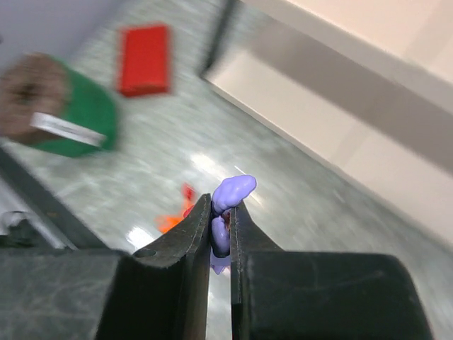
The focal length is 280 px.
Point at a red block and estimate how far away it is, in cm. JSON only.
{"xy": [145, 59], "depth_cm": 46.0}
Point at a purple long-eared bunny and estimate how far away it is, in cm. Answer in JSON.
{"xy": [233, 193], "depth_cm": 12.6}
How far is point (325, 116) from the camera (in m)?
0.395
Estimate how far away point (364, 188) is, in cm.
37.1
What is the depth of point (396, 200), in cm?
35.1
